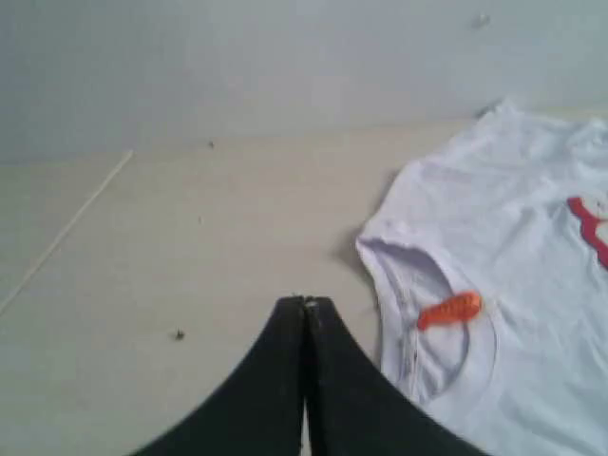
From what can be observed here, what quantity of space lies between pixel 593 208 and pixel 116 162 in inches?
24.70

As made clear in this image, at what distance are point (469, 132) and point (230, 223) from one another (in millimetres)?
340

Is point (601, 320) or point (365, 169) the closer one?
point (601, 320)

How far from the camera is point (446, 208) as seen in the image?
484 mm

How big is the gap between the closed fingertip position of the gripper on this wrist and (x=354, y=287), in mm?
291

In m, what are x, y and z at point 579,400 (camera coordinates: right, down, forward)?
(0.170, 0.118, 0.289)

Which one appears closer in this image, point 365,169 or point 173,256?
point 173,256

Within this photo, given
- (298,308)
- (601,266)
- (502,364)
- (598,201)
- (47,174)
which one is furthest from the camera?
(47,174)

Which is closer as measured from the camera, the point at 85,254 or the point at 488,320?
the point at 488,320

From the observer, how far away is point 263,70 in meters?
0.64

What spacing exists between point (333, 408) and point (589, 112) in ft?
2.25

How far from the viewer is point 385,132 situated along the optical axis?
2.202 ft

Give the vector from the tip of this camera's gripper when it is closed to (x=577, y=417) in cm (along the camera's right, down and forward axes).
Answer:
(16.2, 9.3, 16.0)

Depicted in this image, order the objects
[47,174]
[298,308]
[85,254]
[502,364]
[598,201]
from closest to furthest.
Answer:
[298,308], [502,364], [598,201], [85,254], [47,174]

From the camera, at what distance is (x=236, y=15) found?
0.60 meters

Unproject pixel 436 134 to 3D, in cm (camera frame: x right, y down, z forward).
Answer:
(18.4, -9.9, 64.0)

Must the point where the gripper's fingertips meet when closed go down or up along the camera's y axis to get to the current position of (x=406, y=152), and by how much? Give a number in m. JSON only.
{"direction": "up", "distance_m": 0.103}

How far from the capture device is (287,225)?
1.649 ft

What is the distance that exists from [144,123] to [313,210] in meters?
0.33

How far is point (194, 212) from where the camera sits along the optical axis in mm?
559

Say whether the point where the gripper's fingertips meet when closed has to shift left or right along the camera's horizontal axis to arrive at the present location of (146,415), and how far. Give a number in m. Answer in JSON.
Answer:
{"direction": "left", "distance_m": 0.109}

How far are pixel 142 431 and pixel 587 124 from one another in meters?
0.59

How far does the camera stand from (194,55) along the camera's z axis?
635mm

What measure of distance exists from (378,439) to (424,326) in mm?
304

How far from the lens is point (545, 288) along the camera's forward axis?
0.37 metres

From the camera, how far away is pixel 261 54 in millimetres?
630

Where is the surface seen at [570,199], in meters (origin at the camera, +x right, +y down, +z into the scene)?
(0.255, -0.007, 0.448)
